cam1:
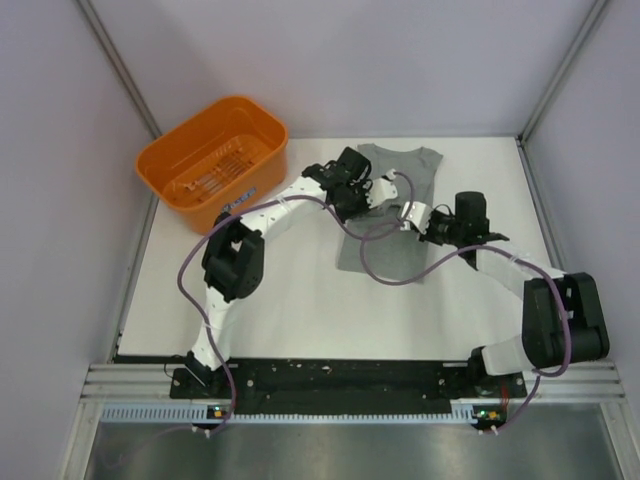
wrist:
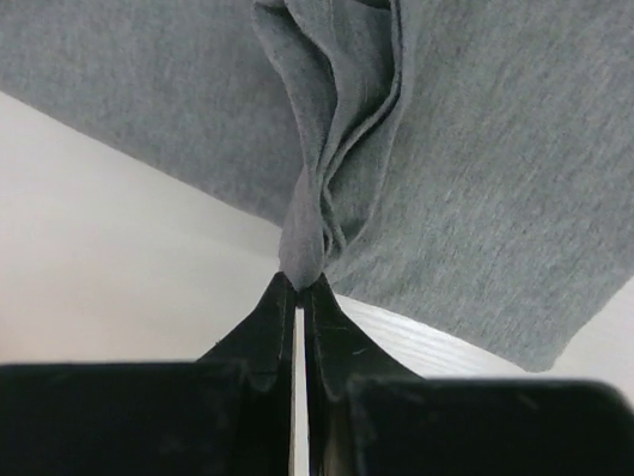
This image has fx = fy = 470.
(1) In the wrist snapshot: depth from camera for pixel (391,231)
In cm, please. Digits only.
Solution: 18.6
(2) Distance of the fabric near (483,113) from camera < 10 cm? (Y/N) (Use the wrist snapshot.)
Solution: N.
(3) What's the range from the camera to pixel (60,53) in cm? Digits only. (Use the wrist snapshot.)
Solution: 20.2
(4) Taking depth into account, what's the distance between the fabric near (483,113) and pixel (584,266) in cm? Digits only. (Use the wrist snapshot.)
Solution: 7.7
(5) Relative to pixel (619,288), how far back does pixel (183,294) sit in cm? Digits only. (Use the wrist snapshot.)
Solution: 5.0
